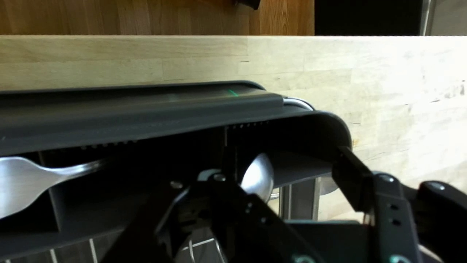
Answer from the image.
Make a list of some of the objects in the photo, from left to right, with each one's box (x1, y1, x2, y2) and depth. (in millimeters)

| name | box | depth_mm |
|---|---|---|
| silver spoon | [0, 157, 110, 218] | 118 |
| silver spoon | [240, 153, 274, 203] | 190 |

